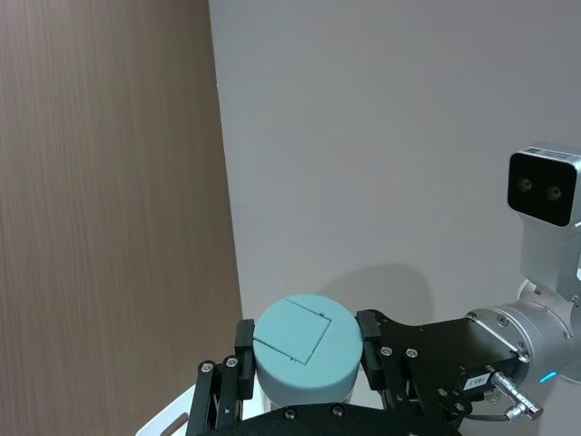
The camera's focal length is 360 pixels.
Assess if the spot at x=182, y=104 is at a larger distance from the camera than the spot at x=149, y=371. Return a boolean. true
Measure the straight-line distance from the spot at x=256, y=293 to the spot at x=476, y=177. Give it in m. 0.580
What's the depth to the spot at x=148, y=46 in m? 0.705
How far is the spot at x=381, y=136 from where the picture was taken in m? 0.687
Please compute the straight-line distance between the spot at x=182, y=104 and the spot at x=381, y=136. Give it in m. 0.440
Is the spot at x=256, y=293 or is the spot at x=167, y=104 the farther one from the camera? spot at x=256, y=293
